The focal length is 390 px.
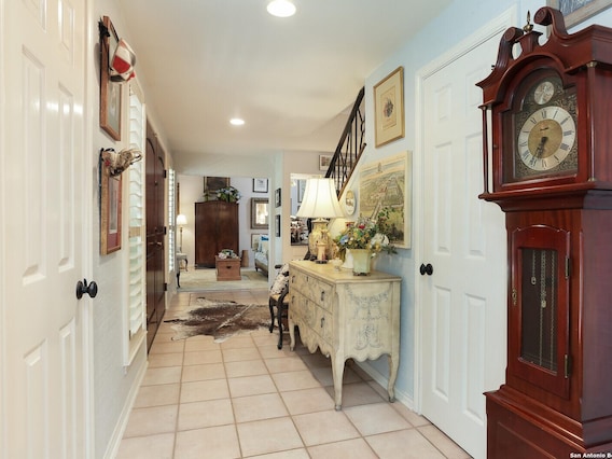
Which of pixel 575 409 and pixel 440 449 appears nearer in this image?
pixel 575 409

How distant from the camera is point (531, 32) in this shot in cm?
129

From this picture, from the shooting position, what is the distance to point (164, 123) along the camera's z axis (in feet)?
15.3

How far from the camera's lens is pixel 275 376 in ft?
9.93

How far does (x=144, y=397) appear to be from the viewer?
2.67m

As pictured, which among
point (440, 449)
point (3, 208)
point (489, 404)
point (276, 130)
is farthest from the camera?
point (276, 130)

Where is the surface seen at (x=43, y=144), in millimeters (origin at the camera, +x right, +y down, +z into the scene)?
(-778, -251, 1172)

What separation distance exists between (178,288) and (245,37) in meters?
5.34

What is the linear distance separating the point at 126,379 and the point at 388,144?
2321 mm

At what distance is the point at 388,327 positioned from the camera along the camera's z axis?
255cm

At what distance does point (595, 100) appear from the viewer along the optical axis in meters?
1.09

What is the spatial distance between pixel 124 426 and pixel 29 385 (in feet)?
4.60

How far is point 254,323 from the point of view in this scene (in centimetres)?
463

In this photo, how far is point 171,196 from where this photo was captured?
596cm

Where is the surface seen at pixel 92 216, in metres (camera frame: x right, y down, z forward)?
(-0.89, -0.06, 1.64)

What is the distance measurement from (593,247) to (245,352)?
3035 mm

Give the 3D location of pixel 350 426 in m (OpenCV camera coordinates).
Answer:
(0.26, 1.16, 2.26)

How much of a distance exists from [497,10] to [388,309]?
5.82 feet

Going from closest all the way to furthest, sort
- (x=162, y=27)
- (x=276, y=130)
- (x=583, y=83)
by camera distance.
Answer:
(x=583, y=83), (x=162, y=27), (x=276, y=130)

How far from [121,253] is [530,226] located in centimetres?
206

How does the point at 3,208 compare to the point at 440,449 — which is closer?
the point at 3,208

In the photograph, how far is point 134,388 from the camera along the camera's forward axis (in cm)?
265

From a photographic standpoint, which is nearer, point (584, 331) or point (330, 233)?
point (584, 331)
